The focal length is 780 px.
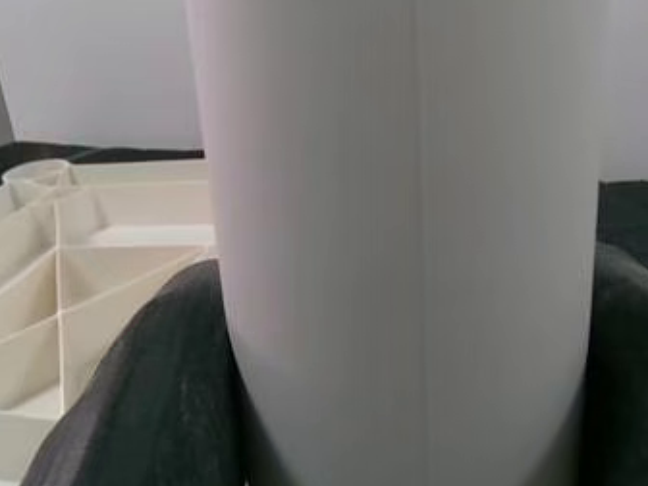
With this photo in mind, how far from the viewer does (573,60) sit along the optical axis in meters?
0.061

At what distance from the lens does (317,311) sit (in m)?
0.063

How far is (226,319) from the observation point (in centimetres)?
7.3

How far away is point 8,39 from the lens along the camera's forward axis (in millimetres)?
813

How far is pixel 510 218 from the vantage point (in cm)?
6.1

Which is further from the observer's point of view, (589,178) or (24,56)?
(24,56)

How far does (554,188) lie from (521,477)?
0.086ft

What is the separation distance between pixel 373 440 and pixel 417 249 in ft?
0.057

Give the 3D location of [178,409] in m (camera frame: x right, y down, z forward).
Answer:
(-0.012, 0.013, 0.063)

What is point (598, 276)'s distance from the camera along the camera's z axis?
0.073 metres

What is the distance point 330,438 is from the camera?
67 mm

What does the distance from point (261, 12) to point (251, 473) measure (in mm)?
43

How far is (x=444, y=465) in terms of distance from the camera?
66mm

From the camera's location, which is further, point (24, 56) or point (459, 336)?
point (24, 56)

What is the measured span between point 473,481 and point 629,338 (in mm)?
18

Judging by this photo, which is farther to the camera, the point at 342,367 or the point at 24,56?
the point at 24,56

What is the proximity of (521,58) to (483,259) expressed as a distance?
0.016m

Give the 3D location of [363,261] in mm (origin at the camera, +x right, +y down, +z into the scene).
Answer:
(3, 1, 61)

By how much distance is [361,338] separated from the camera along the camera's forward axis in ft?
0.206

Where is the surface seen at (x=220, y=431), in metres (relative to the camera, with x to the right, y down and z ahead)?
(-0.009, 0.016, 0.069)
